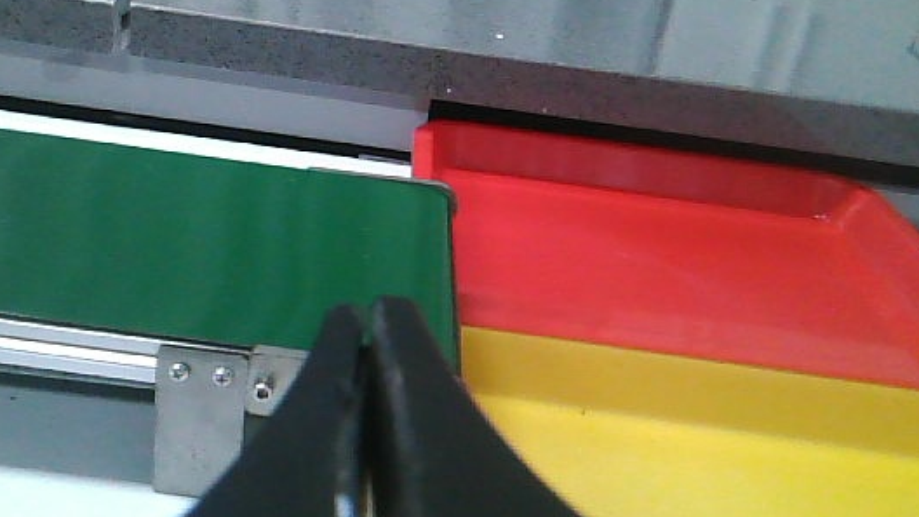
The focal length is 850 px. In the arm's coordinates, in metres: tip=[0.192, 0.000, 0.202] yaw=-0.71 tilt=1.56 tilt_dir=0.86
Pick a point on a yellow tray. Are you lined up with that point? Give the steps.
Yellow tray: pixel (714, 467)
Where the gripper would land if lowered straight down: below the image
Error right in the image: about 0.163 m
Error up in the image: about 0.202 m
Image right, in the arm's axes = (cos(yaw), sin(yaw)) = (cos(-0.71), sin(-0.71)) = (0.758, -0.652)
Image up, in the arm's axes = (-sin(yaw), cos(yaw)) = (0.652, 0.758)
Move = error right * image right + error up * image up = 0.163 * (0.758, -0.652) + 0.202 * (0.652, 0.758) = (0.255, 0.047) m
Goal = tip + move = (0.192, 0.000) + (0.255, 0.047) = (0.447, 0.047) m
Length of the move = sqrt(0.255^2 + 0.047^2) = 0.259 m
Lined up (within 0.02 m)? 0.259 >= 0.02, so no
